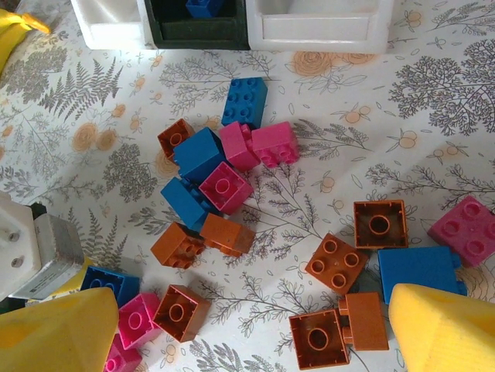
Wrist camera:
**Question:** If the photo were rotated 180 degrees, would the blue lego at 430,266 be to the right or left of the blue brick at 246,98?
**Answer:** Left.

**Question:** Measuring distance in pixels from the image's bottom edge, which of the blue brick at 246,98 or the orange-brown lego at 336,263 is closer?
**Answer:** The orange-brown lego.

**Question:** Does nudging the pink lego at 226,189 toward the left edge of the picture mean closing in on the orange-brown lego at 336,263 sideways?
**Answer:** No.

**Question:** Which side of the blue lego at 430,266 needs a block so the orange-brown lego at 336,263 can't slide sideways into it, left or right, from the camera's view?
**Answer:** Left.

